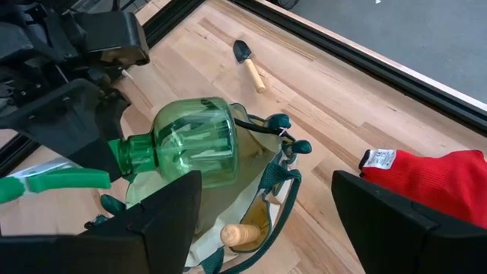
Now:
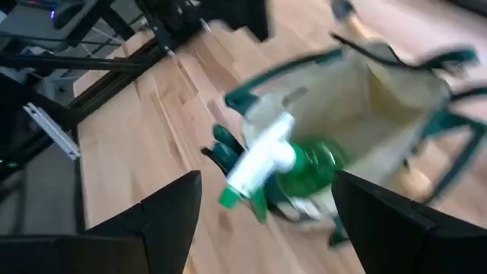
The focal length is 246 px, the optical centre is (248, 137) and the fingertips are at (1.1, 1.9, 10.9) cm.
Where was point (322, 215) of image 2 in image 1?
[195, 263]
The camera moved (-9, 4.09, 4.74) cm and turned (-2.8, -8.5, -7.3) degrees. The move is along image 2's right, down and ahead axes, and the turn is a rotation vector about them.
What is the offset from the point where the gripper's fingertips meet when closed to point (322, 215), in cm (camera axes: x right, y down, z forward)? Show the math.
Same point in image 1: (195, 263)
Lens distortion: small
Without the rotation = (195, 263) rotated by (2.8, 8.5, 7.3) degrees = (219, 240)
Parallax in x = 219 - 322 = -103 px
Pixels from centre = 219 - 248 = -29 px
Depth = (focal length · move right - pixels from centre · move ahead) / parallax = (246 · (-9) - (-29) · 4.74) / (-103) = (-2214 - (-137.46)) / (-103) = -2076.54 / (-103) = 20.2 cm
Right of the camera = (x - centre x) · depth / focal length = (322 - 248) · 20.2 / 246 = 6.1 cm
Down from the camera = (y - centre y) · depth / focal length = (215 - 137) · 20.2 / 246 = 6.4 cm
From the fingertips = (right, down, depth) - fingertips = (6.1, 6.4, 20.2) - (1.1, 1.9, 10.9) = (5.0, 4.5, 9.3) cm
Between the fingers? no
